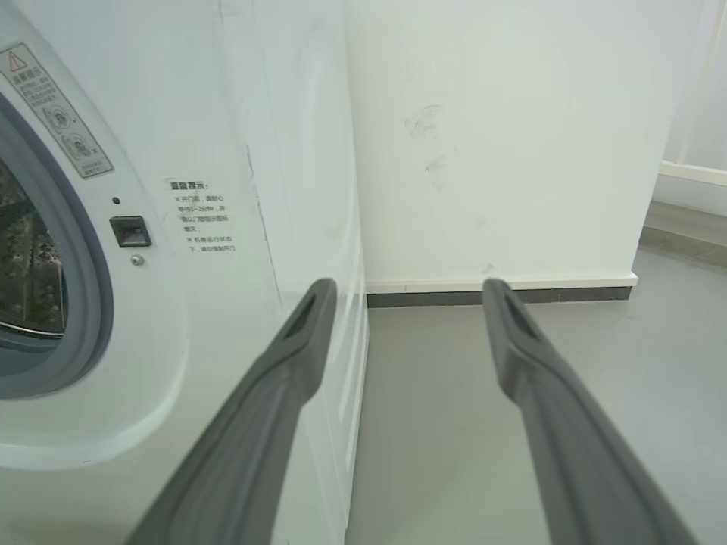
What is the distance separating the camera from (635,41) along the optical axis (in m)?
0.651

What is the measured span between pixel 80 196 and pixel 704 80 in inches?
63.97

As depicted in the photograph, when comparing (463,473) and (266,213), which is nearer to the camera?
(266,213)

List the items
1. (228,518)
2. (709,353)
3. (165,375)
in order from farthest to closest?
(709,353) → (165,375) → (228,518)

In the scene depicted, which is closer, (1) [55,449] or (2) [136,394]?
(2) [136,394]

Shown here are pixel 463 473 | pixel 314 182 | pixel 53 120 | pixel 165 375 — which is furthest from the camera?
pixel 463 473

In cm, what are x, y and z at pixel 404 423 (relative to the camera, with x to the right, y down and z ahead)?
(7.4, 27.5, 68.0)

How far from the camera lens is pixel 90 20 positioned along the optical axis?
0.635ft

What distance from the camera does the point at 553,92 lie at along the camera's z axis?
2.340ft

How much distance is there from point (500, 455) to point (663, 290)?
0.728m

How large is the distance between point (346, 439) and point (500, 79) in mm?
716

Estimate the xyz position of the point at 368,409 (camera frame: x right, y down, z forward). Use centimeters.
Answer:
(1.0, 26.2, 72.0)

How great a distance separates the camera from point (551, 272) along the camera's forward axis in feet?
2.951

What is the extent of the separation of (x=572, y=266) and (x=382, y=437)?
0.620 meters

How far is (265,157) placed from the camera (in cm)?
24.9

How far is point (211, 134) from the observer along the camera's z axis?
21.7 centimetres

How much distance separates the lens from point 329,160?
47.5 cm

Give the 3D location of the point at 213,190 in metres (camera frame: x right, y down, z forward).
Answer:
(-0.090, -0.050, 0.234)

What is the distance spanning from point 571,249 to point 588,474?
37.04 inches

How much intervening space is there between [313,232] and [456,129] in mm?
536

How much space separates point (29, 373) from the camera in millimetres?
364

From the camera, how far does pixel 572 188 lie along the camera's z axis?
797 mm

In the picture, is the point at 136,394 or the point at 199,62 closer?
the point at 199,62
